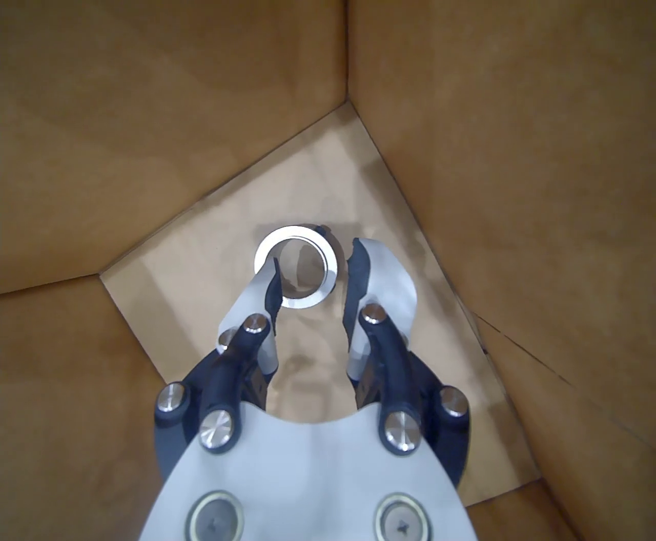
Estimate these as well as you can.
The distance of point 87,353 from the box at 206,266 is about 93 mm.
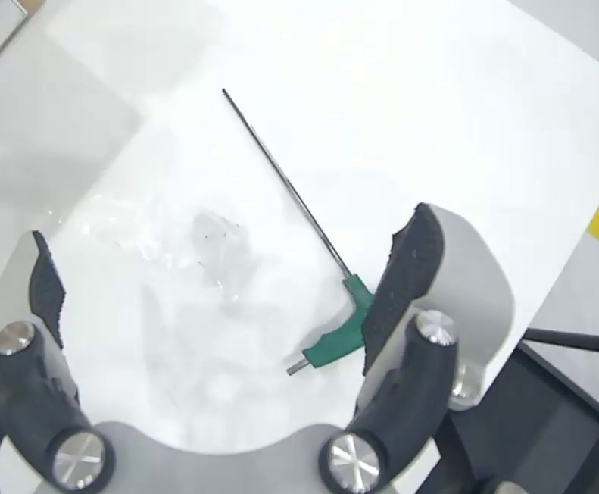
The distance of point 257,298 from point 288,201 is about 67 mm.
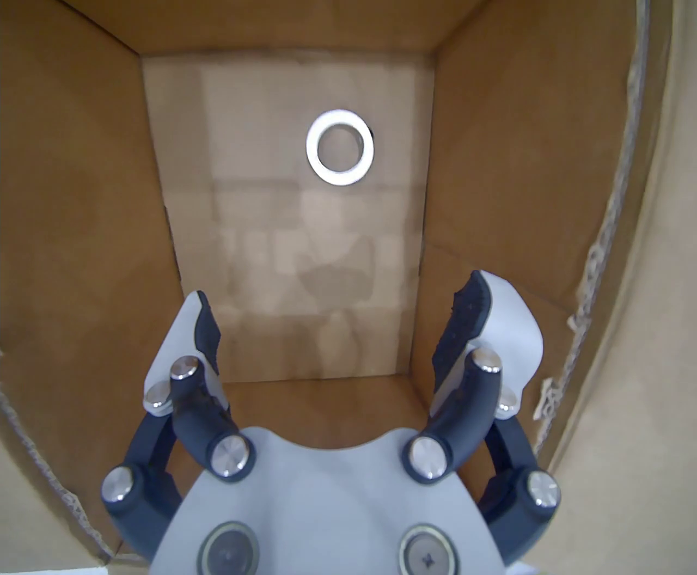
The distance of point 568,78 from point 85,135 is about 228 mm.
